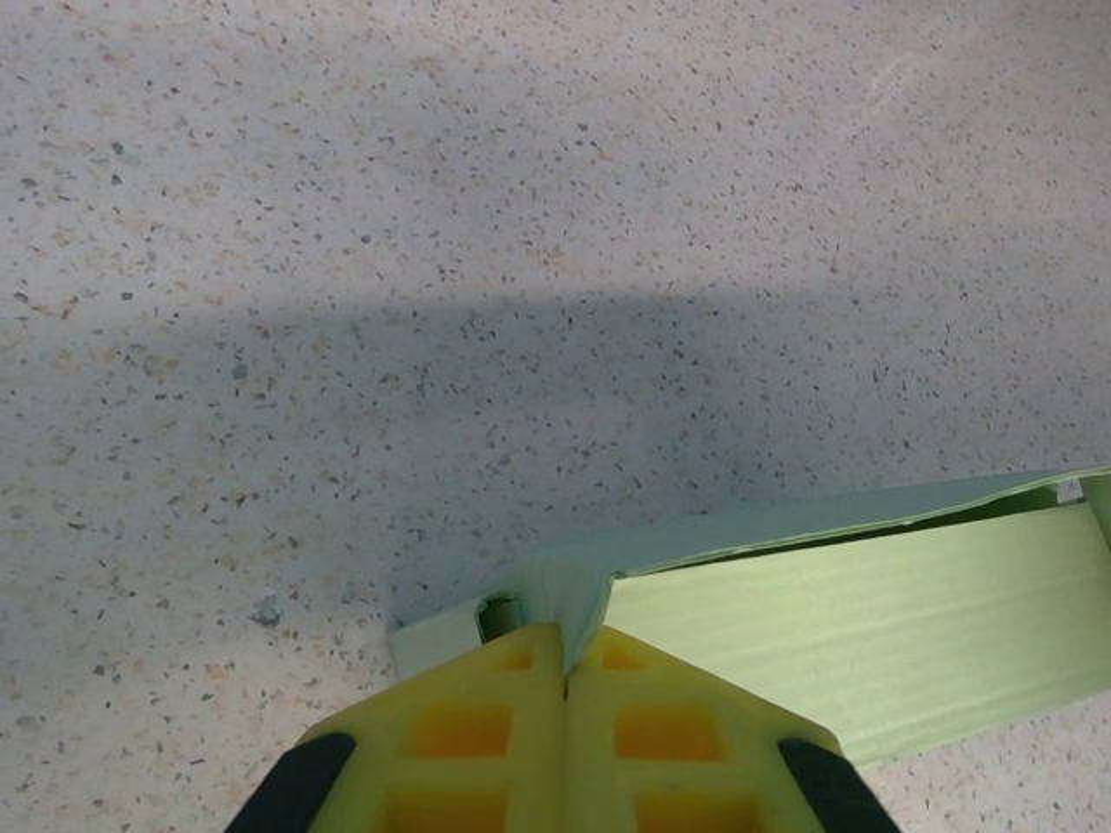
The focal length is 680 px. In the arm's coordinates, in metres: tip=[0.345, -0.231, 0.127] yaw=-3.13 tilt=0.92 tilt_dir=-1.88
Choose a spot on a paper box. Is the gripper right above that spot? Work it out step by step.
Paper box: at (868, 625)
Where the gripper would land: (416, 674)
Offset right in the picture ≈ 0.069 m
Offset up in the picture ≈ 0.008 m
Picture right, in the arm's axes = (cos(yaw), sin(yaw)) = (cos(-3.13), sin(-3.13)) = (-1.000, -0.012)
Picture up, in the arm's axes = (-sin(yaw), cos(yaw)) = (0.012, -1.000)
Move = offset right · picture right + offset up · picture up = 0.069 · (-1.000, -0.012) + 0.008 · (0.012, -1.000) = (-0.069, -0.009) m
Goal = tip + move = (0.345, -0.231) + (-0.069, -0.009) = (0.276, -0.240) m
Distance to move = √((-0.069)² + (-0.009)²) = 0.070 m
Lined up (within 0.02 m)? 0.070 ≥ 0.02, so no
